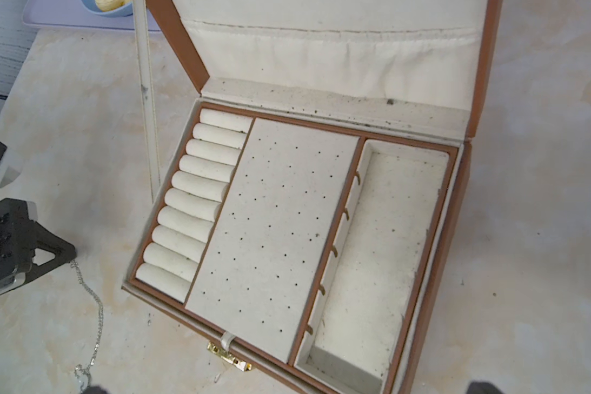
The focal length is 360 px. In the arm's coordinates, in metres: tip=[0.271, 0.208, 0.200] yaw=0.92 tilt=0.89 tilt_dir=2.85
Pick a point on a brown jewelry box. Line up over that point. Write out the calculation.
Brown jewelry box: at (496, 7)
Where the gripper would land: (380, 357)
Gap right in the image ≈ 0.076 m
Gap up in the image ≈ 0.142 m
Image right, in the arm's axes = (cos(yaw), sin(yaw)) = (cos(0.92), sin(0.92)) = (0.606, 0.796)
Image up, in the arm's axes = (-sin(yaw), cos(yaw)) = (-0.796, 0.606)
Move = gap right × image right + gap up × image up = 0.076 × (0.606, 0.796) + 0.142 × (-0.796, 0.606) = (-0.067, 0.147) m
Goal = tip + move = (0.271, 0.208) + (-0.067, 0.147) = (0.204, 0.355) m
Distance to move = √((-0.067)² + 0.147²) = 0.162 m
Lined up to begin with (within 0.02 m)? 0.162 ≥ 0.02, so no
